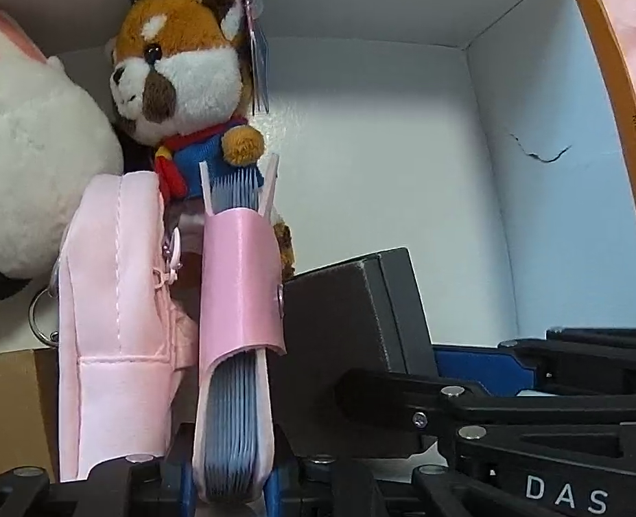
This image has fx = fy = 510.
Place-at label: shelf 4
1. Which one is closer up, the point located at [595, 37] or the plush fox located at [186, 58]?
That's the plush fox.
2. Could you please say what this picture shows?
A black gripper is beside a pink pouch, a pink card-holder-like item, a dark box and plush toys, all against pale walls.
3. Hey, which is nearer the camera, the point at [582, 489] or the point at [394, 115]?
Closer: the point at [582, 489]
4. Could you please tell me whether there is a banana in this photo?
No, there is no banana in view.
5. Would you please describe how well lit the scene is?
The scene is fairly evenly lit, with the objects clearly visible.
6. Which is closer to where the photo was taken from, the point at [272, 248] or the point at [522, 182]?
The nearer one is the point at [272, 248].
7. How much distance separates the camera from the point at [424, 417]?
Looks like 14.9 cm.
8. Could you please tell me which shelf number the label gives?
The label gives shelf 4.
